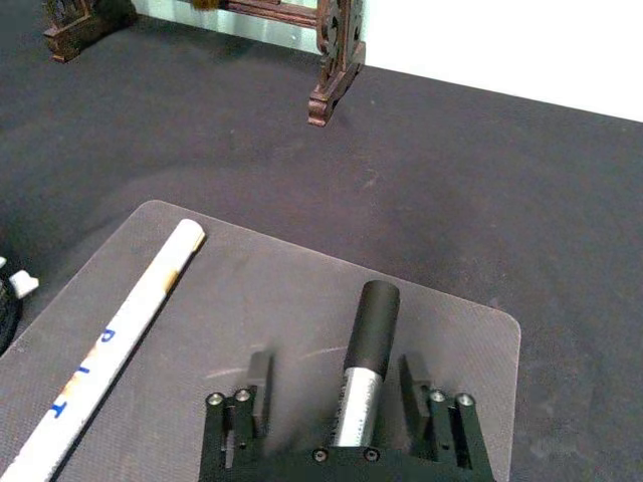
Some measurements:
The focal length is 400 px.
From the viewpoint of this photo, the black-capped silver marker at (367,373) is 15.7 cm away.
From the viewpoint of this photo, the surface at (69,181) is 25.9 cm away.
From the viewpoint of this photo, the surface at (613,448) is 16.2 cm away.
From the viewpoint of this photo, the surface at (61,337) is 18.8 cm away.
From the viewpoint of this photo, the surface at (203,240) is 22.5 cm away.
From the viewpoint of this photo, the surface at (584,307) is 20.2 cm away.
